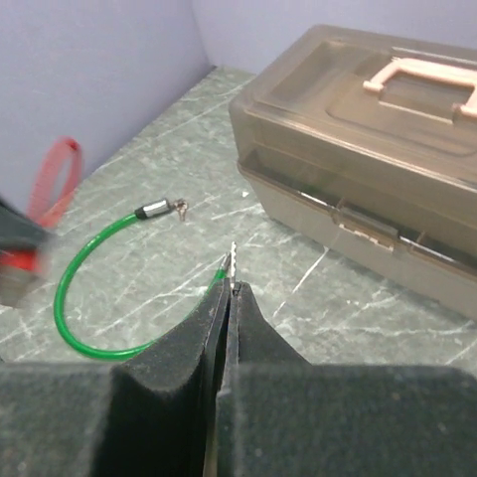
Q1. Would you say the brown translucent toolbox at [435, 169] is left or right of the gripper? Tell me briefly.
A1. Right, as far as I can tell.

